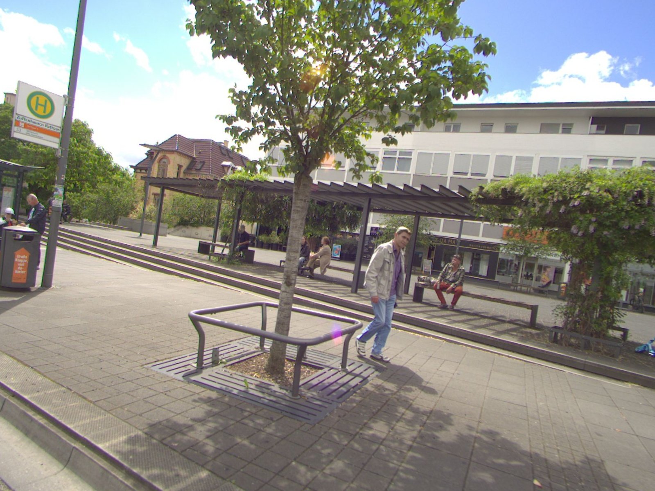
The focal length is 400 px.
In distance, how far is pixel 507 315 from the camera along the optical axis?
11170mm

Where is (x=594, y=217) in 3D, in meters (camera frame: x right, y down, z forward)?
(4.42, -0.45, 6.86)

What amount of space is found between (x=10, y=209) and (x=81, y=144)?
18.4 m

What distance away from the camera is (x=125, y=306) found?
660cm

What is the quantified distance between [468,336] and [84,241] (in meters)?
15.6

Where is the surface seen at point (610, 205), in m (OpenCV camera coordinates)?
(4.69, -0.64, 6.86)

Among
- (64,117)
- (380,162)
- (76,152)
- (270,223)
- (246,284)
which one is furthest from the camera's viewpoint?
(76,152)

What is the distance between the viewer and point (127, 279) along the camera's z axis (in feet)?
32.2

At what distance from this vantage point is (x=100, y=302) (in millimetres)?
6642

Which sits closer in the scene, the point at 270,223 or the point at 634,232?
the point at 634,232

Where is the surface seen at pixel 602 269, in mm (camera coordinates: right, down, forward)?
(4779, 405, 7156)

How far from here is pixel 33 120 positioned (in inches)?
270

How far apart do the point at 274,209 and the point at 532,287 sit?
76.8 ft

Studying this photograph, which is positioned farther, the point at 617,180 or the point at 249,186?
the point at 249,186

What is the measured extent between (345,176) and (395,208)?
24.0 meters

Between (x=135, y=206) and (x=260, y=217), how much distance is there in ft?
120

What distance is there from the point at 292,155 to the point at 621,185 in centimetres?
564

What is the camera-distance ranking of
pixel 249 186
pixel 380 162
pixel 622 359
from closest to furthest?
pixel 380 162, pixel 622 359, pixel 249 186

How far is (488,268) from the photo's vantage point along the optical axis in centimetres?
3122

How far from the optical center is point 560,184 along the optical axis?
7.26m

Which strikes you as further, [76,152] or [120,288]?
[76,152]

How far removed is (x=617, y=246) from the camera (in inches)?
273

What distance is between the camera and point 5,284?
6524 millimetres
